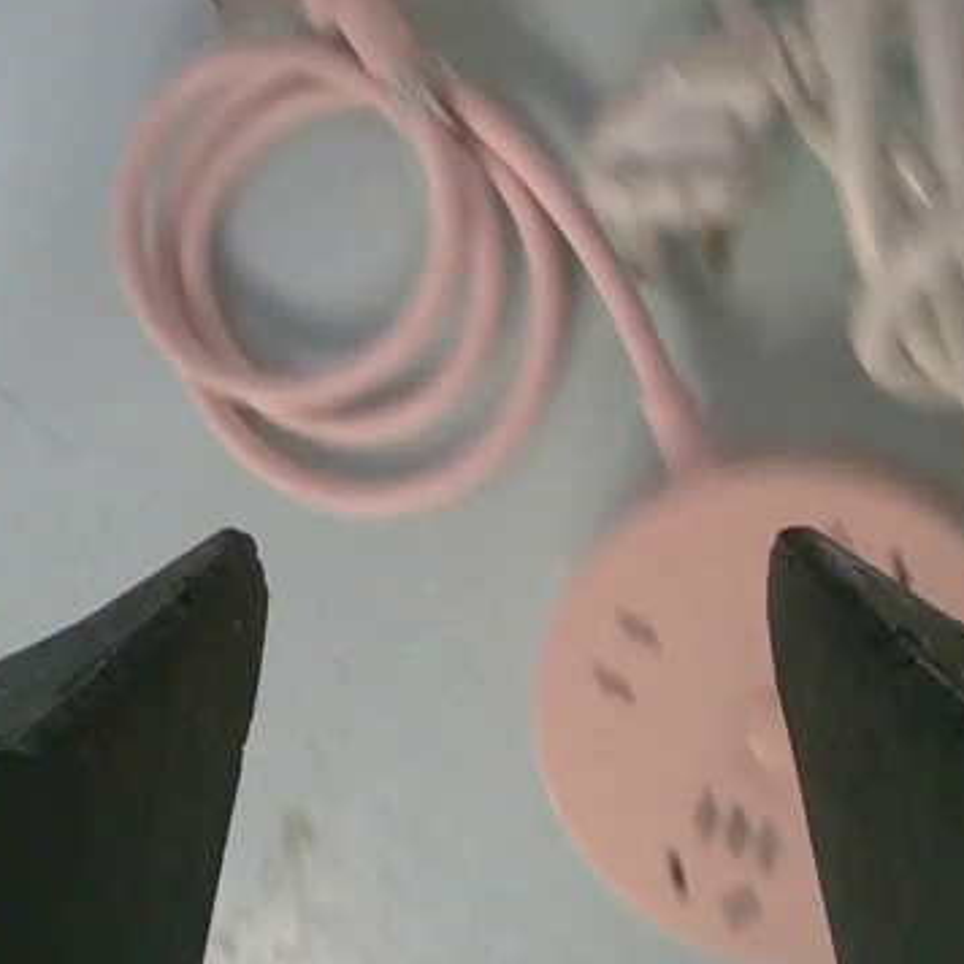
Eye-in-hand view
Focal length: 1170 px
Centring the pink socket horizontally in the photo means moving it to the left.
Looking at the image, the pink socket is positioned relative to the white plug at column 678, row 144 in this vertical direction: down.
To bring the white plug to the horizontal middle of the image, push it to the left.
